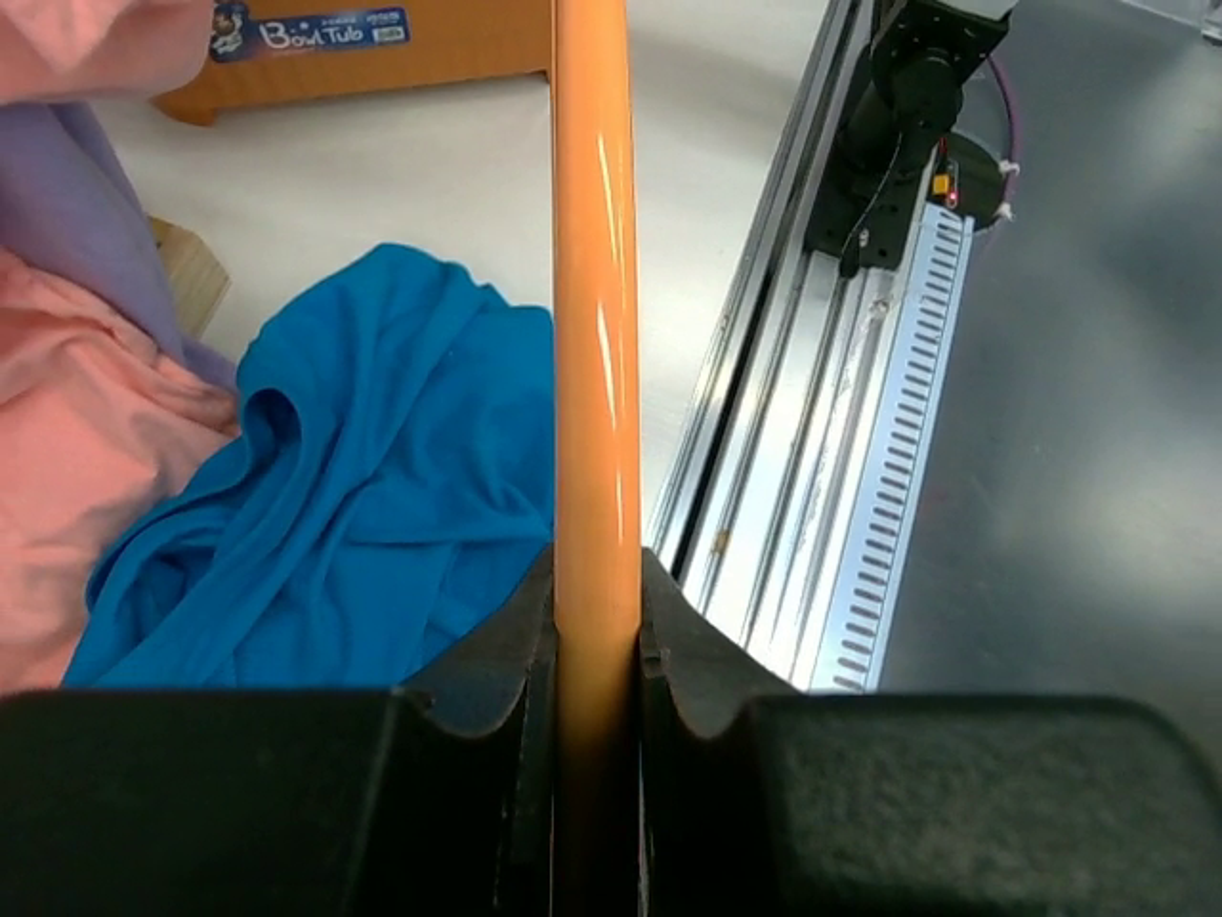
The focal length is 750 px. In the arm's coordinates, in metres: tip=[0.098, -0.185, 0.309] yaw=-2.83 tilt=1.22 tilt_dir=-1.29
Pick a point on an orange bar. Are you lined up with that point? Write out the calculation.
Orange bar: at (594, 287)
Spot straight below the gripper: (604, 562)
Gap right in the picture: about -0.006 m
Gap up in the picture: about 0.023 m
Picture right, in the arm's axes = (cos(yaw), sin(yaw)) = (cos(-2.83), sin(-2.83)) = (-0.952, -0.307)
Picture up, in the arm's axes = (-sin(yaw), cos(yaw)) = (0.307, -0.952)
Move = gap right * picture right + gap up * picture up = -0.006 * (-0.952, -0.307) + 0.023 * (0.307, -0.952) = (0.013, -0.020) m
Goal = tip + move = (0.098, -0.185) + (0.013, -0.020) = (0.111, -0.205) m
Length of the move = sqrt(0.013^2 + (-0.020)^2) = 0.024 m
Lined up (within 0.02 m)? 0.024 >= 0.02, so no
